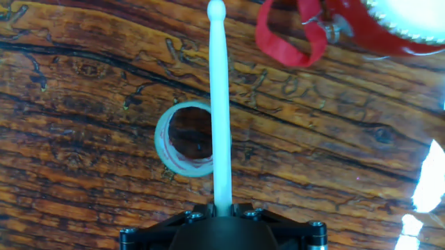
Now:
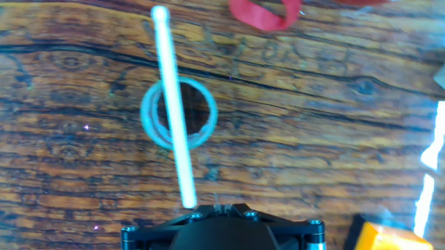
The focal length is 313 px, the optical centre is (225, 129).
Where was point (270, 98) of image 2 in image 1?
[285, 133]
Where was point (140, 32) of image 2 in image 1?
[162, 50]
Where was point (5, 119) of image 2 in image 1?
[14, 118]
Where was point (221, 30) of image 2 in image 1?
[245, 59]
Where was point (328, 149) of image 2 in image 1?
[336, 192]
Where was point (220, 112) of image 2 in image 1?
[232, 140]
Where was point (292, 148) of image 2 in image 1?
[301, 187]
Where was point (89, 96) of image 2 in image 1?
[102, 106]
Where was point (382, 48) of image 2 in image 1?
[403, 99]
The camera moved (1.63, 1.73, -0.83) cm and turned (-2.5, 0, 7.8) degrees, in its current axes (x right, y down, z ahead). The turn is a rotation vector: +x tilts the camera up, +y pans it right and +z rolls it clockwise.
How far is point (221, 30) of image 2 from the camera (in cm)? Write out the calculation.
Same point in image 1: (245, 59)
Lens distortion: small
With the camera's turn undone = (245, 59) rotated by (2.5, 0, -7.8) degrees = (234, 42)
Parallax in x = 234 - 221 = 13 px
Pixels from centre = 234 - 225 = 9 px
Depth = (focal length * move right - pixels from centre * move ahead) / parallax = (313 * 1.63 - 9 * (-0.83)) / 13 = (510.19 - (-7.47)) / 13 = 517.66 / 13 = 39.8 cm
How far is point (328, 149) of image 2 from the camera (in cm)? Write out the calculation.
Same point in image 1: (336, 192)
Lens distortion: small
With the camera's turn undone = (336, 192) rotated by (2.5, 0, -7.8) degrees = (342, 162)
Parallax in x = 342 - 328 = 14 px
Pixels from centre = 342 - 225 = 117 px
Depth = (focal length * move right - pixels from centre * move ahead) / parallax = (313 * 1.63 - 117 * (-0.83)) / 14 = (510.19 - (-97.11)) / 14 = 607.3 / 14 = 43.4 cm
